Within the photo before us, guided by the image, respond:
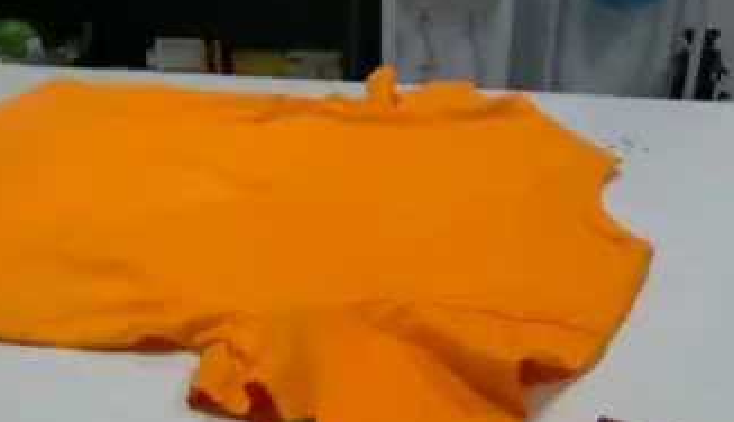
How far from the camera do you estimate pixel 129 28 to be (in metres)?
2.186

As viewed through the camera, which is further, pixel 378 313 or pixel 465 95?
pixel 465 95

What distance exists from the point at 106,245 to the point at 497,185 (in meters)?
0.262

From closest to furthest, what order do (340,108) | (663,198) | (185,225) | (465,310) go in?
(465,310)
(185,225)
(663,198)
(340,108)

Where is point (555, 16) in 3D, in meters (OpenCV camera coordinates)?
(0.446, -0.454, 1.753)

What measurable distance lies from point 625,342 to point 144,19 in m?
2.047

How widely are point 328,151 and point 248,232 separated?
0.155m

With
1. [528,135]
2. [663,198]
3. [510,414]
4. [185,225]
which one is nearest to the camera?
[510,414]

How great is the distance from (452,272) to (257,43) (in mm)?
1816

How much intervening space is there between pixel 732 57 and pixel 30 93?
178.5 cm

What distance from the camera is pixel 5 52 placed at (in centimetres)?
201.7

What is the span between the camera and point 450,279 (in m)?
0.405

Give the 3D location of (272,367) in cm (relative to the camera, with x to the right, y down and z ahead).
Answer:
(-4.0, 6.7, 31.8)

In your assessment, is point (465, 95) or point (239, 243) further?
point (465, 95)

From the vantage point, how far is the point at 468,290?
1.284 ft

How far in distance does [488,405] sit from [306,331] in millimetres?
93

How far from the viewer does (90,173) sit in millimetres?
545

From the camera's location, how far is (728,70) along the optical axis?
6.366 ft

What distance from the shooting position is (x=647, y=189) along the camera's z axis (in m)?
0.530

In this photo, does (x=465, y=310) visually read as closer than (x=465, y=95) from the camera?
Yes

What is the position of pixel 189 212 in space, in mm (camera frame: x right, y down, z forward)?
(-111, 2, 482)

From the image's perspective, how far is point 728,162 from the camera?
0.584 m

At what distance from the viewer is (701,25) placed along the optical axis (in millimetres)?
1612
